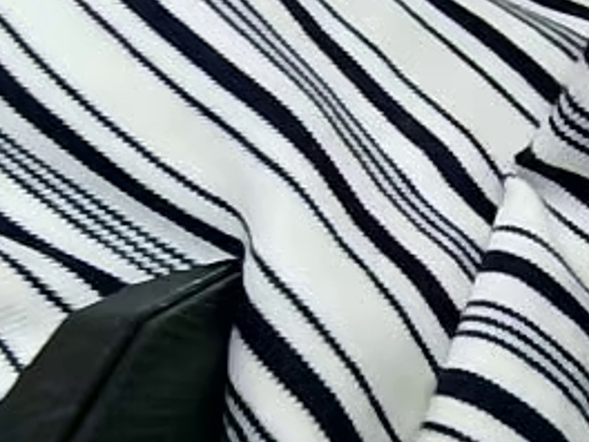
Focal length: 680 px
Q1. Depth to the spot at [489, 184], please. A rough figure will do.
A1. 103 mm.

Q2. Are the camera and the spot at [79, 389] more than 41 mm apart?
A2. Yes.

Q3. How far is the spot at [34, 226] from where the picture was taken? A rough figure will do.
A3. Estimated at 110 mm.

Q4. Looking at this photo, what's the depth of the spot at [21, 378]? A rough figure will do.
A4. The camera is 73 mm from the spot at [21, 378].

Q5. does the spot at [248, 157] sit further than 200 mm away from the lens
A5. No.

Q6. From where this photo was taken, how far away is the spot at [94, 112]? A rough figure will do.
A6. 116 mm, roughly.

Q7. I'd like the distance from the camera to the spot at [431, 342]. A rough figure will do.
A7. Approximately 94 mm.

